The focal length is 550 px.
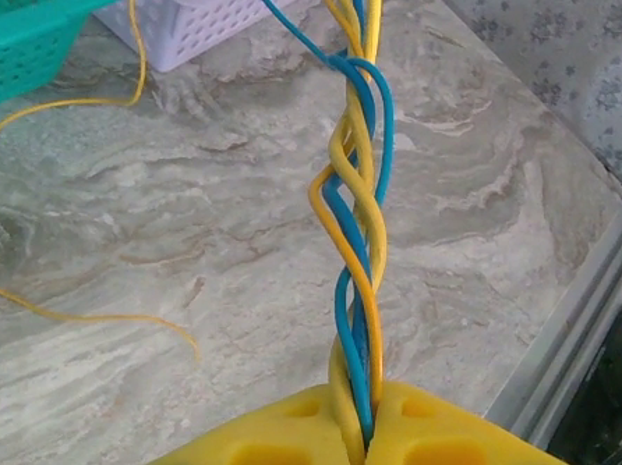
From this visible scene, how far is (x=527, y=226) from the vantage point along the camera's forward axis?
502 millimetres

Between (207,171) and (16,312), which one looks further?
(207,171)

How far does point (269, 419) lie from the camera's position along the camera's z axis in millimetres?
79

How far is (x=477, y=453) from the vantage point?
0.069 metres

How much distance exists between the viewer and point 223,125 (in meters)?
0.424

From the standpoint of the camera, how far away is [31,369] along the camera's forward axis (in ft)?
0.985

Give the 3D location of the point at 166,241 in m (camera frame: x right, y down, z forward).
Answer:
(-0.093, 0.006, 0.362)

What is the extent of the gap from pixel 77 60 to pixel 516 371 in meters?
0.404

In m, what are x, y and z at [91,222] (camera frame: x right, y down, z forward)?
(-0.137, -0.007, 0.350)

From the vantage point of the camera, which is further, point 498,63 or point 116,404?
point 498,63

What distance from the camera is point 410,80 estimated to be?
1.770 ft

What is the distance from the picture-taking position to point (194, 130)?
1.349ft

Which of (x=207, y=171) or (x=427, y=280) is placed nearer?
(x=207, y=171)

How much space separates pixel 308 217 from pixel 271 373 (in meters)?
0.121

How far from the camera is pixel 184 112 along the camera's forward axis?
416mm

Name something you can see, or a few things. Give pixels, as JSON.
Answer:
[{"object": "cables", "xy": [356, 227]}]

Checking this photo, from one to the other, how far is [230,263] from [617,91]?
0.522 m

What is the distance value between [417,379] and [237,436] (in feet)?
1.079
